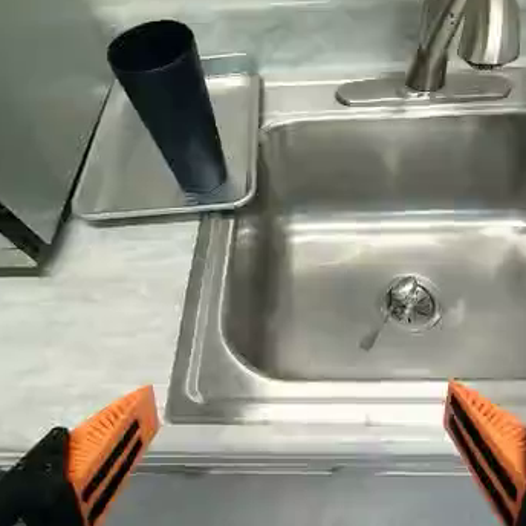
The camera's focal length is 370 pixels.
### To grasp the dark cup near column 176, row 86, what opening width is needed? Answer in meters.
~0.073 m.

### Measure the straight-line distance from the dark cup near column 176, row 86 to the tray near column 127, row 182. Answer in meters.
~0.199 m.

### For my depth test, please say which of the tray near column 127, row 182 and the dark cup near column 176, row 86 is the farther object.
The tray.

